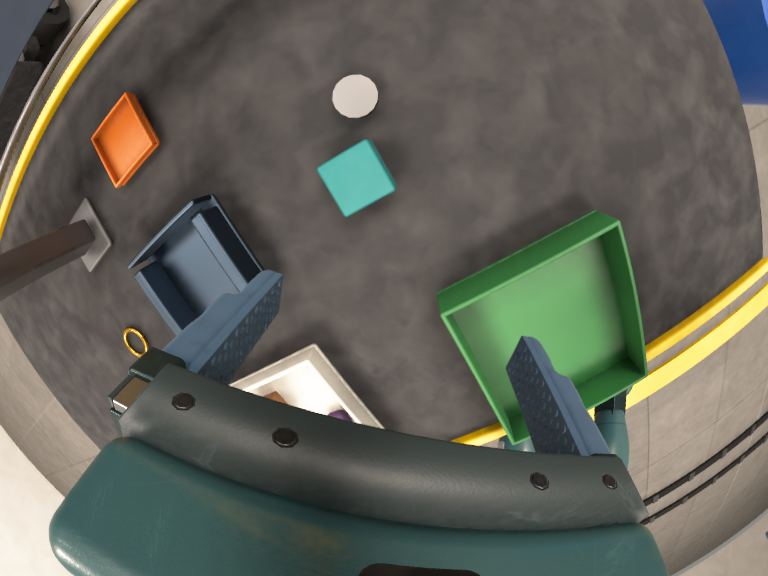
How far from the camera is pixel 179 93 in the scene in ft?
0.899

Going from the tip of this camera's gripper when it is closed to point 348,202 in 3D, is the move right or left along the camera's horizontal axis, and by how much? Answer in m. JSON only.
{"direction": "left", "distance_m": 0.037}

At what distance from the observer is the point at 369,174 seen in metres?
0.270

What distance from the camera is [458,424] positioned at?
41.8 centimetres

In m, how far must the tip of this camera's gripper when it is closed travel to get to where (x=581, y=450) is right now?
0.092

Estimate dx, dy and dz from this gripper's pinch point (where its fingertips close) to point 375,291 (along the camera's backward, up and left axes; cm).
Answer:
(-19.8, 1.3, 1.6)

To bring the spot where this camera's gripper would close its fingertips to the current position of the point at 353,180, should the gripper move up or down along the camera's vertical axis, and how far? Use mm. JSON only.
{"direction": "up", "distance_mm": 105}

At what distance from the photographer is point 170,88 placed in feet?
0.890

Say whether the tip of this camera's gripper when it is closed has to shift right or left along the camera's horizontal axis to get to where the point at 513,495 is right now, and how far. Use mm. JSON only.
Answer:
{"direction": "right", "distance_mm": 17}

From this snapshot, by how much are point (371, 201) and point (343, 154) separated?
46 millimetres

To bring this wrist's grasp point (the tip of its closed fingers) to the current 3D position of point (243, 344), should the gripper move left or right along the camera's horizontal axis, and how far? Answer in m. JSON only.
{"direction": "left", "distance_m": 0.056}

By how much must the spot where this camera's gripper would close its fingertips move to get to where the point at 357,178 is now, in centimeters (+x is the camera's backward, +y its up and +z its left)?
(-12.0, 10.7, 2.9)

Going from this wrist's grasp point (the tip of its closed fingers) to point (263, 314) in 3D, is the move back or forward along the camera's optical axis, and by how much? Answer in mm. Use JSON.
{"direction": "back", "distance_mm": 22}

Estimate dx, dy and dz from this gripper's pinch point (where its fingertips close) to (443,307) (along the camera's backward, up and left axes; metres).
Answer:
(-0.156, -0.001, -0.046)

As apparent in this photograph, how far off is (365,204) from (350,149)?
0.157ft

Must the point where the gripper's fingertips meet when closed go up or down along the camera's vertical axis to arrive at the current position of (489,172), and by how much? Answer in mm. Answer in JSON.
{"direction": "up", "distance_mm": 123}

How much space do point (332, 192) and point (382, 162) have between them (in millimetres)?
50

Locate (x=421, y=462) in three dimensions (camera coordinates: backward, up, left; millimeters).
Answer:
(-57, -32, -7)

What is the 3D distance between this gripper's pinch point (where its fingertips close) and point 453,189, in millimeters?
195

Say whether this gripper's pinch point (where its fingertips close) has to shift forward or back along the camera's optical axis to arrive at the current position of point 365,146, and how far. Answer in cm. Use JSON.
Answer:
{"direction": "forward", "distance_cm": 10.9}
